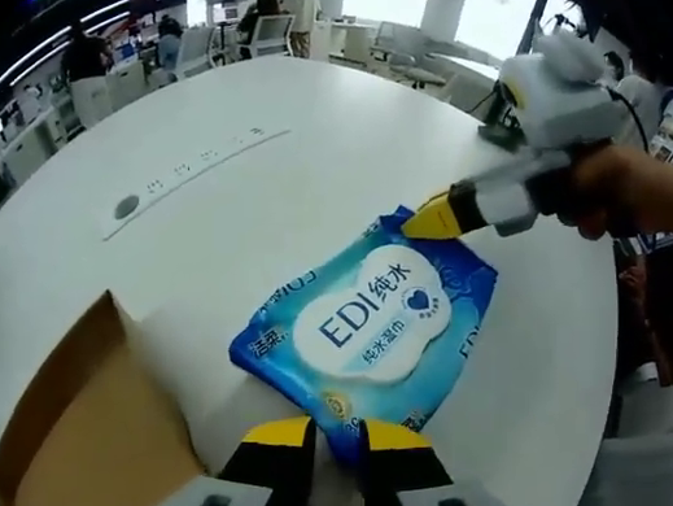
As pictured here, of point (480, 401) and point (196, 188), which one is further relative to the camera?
point (196, 188)

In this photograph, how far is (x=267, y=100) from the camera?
0.463 metres

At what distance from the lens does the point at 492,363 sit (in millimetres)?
186

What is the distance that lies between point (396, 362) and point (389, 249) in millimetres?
82

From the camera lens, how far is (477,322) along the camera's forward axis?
0.519ft

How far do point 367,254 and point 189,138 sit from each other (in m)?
0.360

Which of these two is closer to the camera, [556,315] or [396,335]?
[396,335]

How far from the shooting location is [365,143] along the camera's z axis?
0.370 meters

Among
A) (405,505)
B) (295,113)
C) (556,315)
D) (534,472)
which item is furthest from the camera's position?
(295,113)

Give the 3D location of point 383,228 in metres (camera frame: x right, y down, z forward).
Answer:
(0.035, -0.018, 0.205)

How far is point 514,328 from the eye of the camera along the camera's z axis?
20.9 cm

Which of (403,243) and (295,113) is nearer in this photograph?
(403,243)

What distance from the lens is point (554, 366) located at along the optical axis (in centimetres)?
18.7

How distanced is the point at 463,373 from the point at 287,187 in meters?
0.250

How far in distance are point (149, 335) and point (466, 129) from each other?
0.617 meters

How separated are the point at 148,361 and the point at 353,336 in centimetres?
15.9

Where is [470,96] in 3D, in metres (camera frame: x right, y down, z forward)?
(0.911, -1.136, 1.527)

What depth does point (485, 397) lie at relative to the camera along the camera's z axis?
168 mm

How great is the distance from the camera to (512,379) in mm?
178

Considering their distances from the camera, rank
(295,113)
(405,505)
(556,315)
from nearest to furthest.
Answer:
(405,505), (556,315), (295,113)

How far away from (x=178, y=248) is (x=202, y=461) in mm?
186

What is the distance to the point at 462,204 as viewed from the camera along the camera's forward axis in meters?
0.157

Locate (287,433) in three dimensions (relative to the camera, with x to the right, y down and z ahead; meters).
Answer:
(-0.019, 0.068, 0.086)
